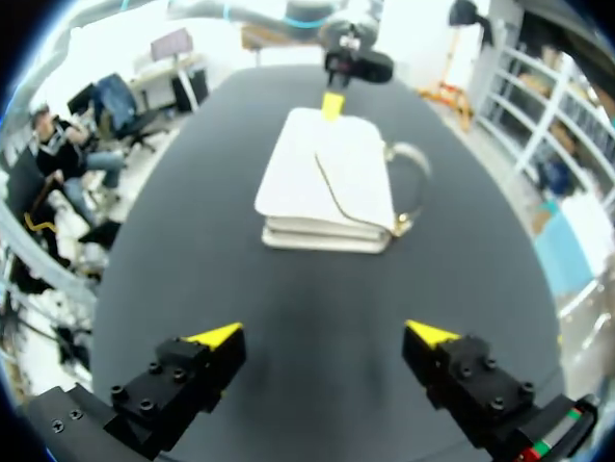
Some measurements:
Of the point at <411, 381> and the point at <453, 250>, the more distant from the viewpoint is the point at <453, 250>.
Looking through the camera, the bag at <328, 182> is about 8.0 inches away.
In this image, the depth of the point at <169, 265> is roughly 8.8 inches.
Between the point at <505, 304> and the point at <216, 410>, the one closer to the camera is the point at <216, 410>.
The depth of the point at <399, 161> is 13.2 inches.
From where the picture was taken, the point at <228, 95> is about 21.5 inches away.
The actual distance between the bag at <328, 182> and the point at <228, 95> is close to 22.3 inches.
